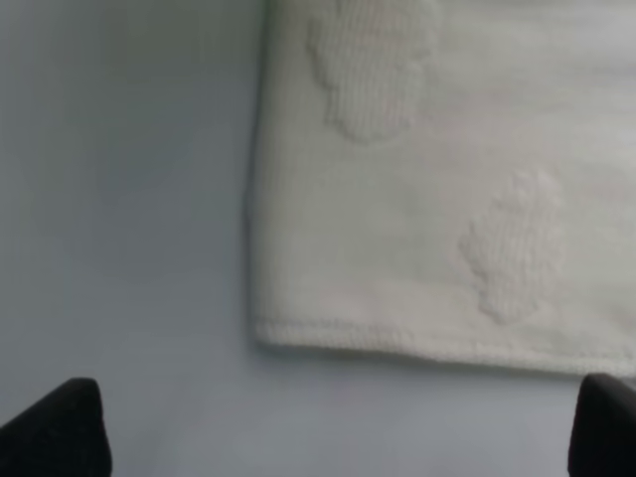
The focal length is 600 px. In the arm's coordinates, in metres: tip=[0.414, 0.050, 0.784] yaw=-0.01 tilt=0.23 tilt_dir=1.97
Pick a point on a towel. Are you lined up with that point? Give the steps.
Towel: at (444, 209)
Going straight down, the gripper lands at: (338, 322)
Offset right in the image ≈ 0.028 m
Offset up in the image ≈ 0.030 m
Image right, in the arm's axes = (cos(yaw), sin(yaw)) = (cos(-0.01), sin(-0.01)) = (1.000, -0.010)
Image up, in the arm's axes = (-sin(yaw), cos(yaw)) = (0.010, 1.000)
Move = offset right × image right + offset up × image up = 0.028 × (1.000, -0.010) + 0.030 × (0.010, 1.000) = (0.028, 0.030) m
Goal = tip + move = (0.414, 0.050) + (0.028, 0.030) = (0.442, 0.080) m
Length of the move = √(0.028² + 0.030²) = 0.041 m
Lined up (within 0.02 m)? 0.041 ≥ 0.02, so no
